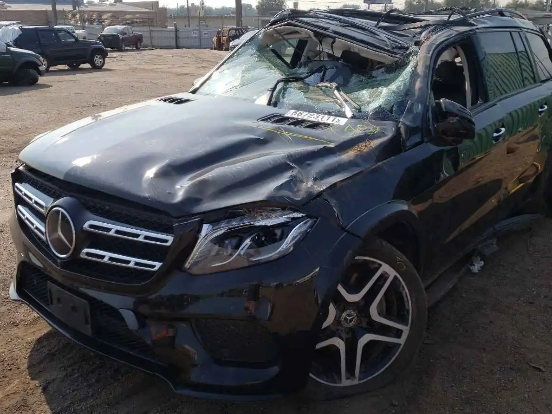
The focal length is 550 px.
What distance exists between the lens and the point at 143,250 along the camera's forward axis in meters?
2.24

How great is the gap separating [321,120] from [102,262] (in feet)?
4.57

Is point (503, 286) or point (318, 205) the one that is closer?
point (318, 205)

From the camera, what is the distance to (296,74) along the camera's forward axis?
11.9 ft

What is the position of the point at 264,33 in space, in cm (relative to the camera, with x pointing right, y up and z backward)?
(-8, 131, -416)

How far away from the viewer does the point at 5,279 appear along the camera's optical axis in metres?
3.91

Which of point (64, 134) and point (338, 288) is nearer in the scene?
point (338, 288)

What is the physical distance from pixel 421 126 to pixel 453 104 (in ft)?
0.70

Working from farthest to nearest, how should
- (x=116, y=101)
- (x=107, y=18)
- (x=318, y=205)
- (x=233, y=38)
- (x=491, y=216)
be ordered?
1. (x=107, y=18)
2. (x=233, y=38)
3. (x=116, y=101)
4. (x=491, y=216)
5. (x=318, y=205)

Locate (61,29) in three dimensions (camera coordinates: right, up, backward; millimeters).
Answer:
(-8042, 6704, -20973)

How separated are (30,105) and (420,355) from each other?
1180cm

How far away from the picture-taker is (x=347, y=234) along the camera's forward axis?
90.9 inches

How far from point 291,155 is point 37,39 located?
20177 mm

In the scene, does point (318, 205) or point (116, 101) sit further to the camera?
point (116, 101)

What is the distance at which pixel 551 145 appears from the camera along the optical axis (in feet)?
15.4

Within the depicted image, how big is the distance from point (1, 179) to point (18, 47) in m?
14.8

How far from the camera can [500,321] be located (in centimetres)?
339

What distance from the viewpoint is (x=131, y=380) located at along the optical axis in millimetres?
2781

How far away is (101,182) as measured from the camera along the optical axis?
237 cm

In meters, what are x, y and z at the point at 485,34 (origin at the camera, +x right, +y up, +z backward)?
(1.50, 1.24, -3.88)

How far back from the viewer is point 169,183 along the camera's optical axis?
2.31 m

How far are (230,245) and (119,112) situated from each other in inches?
65.5

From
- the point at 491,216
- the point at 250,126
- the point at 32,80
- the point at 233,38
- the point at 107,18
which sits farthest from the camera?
the point at 107,18
